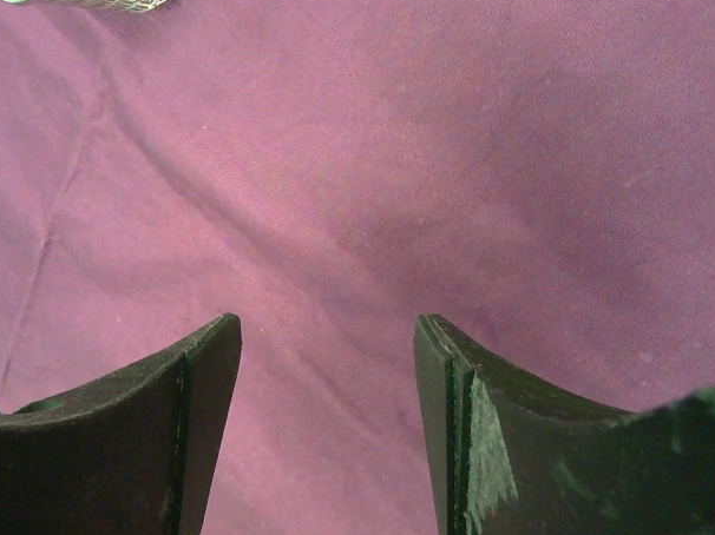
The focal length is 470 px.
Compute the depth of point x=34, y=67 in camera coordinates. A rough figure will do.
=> About 27cm
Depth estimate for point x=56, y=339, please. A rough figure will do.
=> About 32cm
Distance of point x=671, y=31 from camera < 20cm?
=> Yes
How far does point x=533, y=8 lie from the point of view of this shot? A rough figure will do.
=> About 16cm
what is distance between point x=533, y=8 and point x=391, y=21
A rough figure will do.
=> About 5cm
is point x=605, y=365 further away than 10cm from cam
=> Yes
